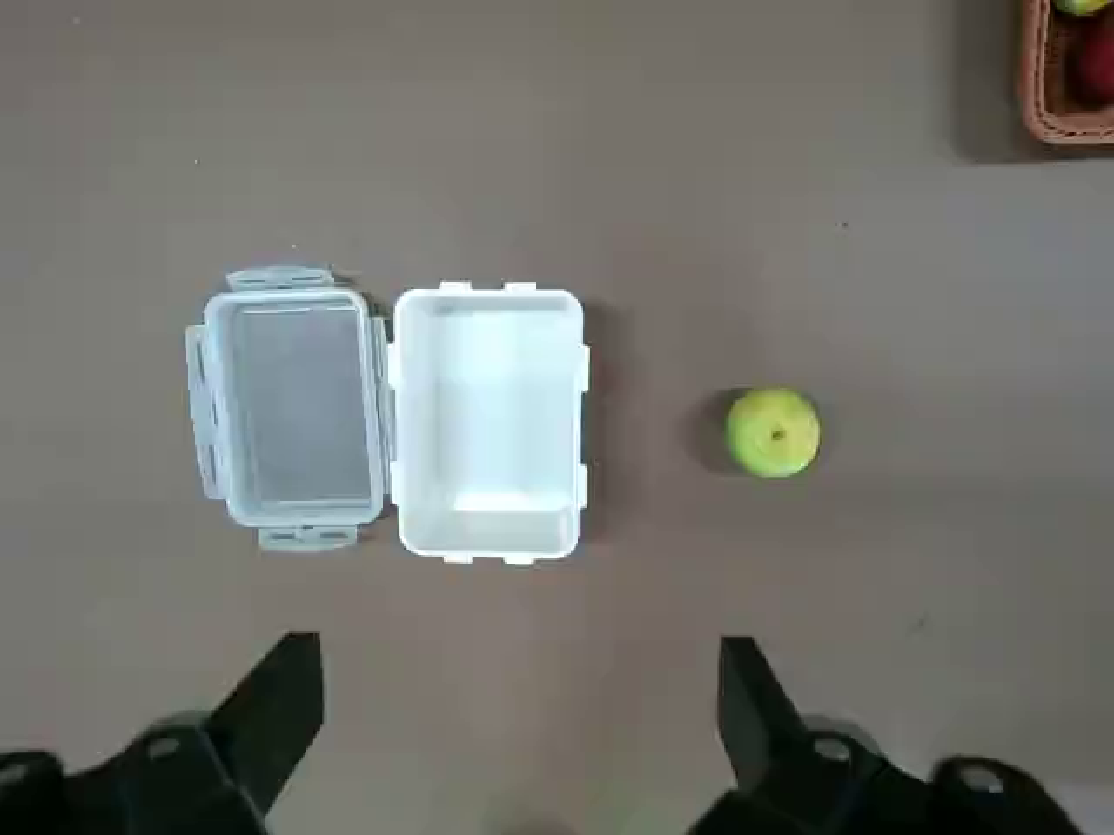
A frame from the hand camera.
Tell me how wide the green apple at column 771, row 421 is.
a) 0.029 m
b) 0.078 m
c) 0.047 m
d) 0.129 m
b) 0.078 m
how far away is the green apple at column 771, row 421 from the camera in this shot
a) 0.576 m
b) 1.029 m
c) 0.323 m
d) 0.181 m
a) 0.576 m
